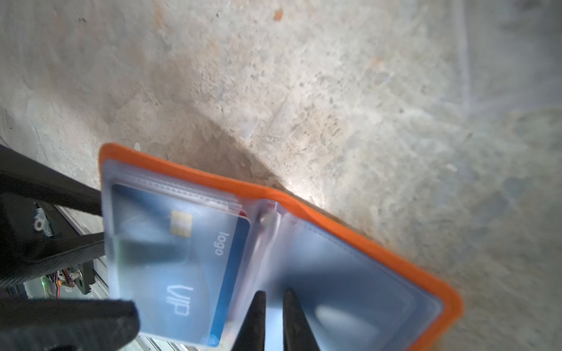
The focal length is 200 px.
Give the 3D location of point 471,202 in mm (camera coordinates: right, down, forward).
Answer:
(60, 4, 58)

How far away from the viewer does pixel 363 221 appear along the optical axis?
74 millimetres

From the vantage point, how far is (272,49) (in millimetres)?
76

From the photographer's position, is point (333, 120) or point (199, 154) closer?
point (333, 120)

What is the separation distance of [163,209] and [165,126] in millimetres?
59

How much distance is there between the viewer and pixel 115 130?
0.142m

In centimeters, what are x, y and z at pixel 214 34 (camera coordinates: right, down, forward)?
(-2.5, -6.3, 8.6)

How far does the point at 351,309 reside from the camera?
81mm

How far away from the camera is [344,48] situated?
0.211ft

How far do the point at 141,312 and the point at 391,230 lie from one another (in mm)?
123

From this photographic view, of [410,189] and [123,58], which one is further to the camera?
[123,58]

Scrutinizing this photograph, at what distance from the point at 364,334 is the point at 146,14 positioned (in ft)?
0.575

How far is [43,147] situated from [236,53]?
0.917 ft

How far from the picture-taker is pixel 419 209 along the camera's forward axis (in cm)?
6.5

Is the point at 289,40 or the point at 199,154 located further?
the point at 199,154

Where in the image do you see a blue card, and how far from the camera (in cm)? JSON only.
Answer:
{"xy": [170, 267], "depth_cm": 8.9}

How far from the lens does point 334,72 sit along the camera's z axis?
6.7cm

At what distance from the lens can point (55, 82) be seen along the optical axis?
6.65 inches
